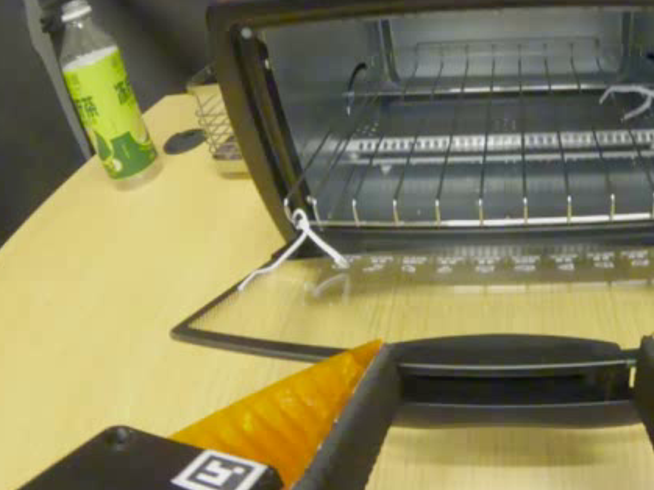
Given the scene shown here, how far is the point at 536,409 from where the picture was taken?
0.455ft

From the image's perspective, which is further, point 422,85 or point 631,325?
point 422,85

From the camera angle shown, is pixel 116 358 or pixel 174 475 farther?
pixel 116 358

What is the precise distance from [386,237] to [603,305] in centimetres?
13.4

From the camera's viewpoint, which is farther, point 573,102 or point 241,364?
point 573,102

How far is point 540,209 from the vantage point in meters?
0.27

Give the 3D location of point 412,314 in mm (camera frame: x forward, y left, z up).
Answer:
(289, -47, -46)

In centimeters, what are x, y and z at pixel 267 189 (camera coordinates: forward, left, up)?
(29.3, 3.5, 3.5)

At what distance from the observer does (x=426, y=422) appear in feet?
0.51

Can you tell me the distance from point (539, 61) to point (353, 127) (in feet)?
0.58

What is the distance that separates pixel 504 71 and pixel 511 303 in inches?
9.60

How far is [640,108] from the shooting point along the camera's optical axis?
0.32m

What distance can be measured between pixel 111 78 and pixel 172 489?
441 millimetres

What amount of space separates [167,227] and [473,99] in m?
0.29

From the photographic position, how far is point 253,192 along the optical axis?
43.5 cm

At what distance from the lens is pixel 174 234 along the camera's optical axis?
417 mm

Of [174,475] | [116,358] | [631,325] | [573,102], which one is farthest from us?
[573,102]

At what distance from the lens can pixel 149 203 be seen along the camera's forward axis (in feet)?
1.53

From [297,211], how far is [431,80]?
0.21m

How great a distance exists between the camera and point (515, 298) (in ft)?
0.91

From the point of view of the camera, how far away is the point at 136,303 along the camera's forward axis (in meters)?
0.36

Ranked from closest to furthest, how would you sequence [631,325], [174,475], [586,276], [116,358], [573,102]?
[174,475]
[631,325]
[586,276]
[116,358]
[573,102]

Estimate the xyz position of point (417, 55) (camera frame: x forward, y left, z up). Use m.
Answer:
(0.409, -0.071, 0.187)
